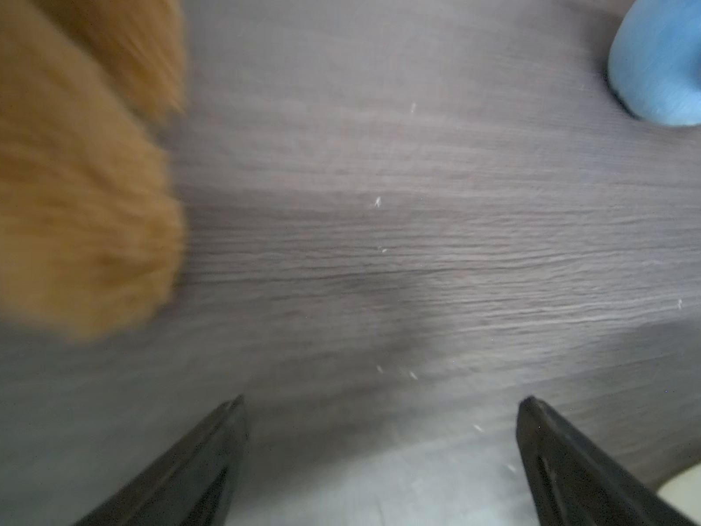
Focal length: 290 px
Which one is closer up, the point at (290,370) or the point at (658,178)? point at (290,370)
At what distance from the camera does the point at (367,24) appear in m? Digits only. 0.147
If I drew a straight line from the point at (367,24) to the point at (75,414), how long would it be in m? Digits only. 0.186
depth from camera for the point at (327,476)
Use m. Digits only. 0.104
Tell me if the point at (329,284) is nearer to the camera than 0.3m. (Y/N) Y
